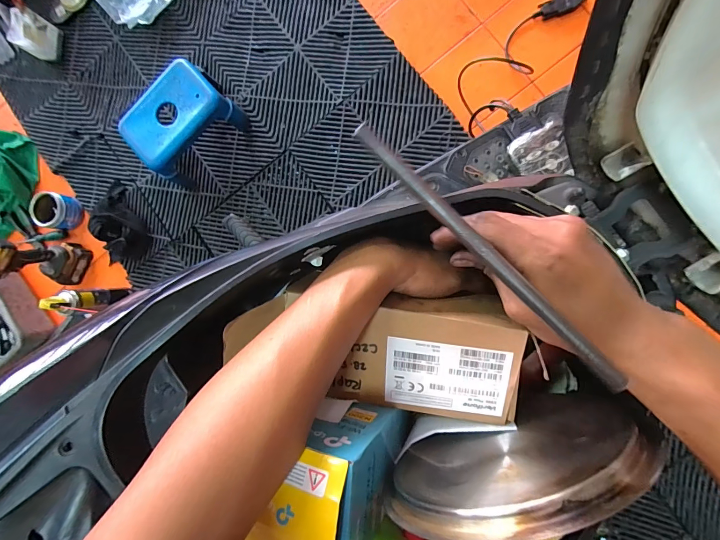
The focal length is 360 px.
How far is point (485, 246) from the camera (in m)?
0.189
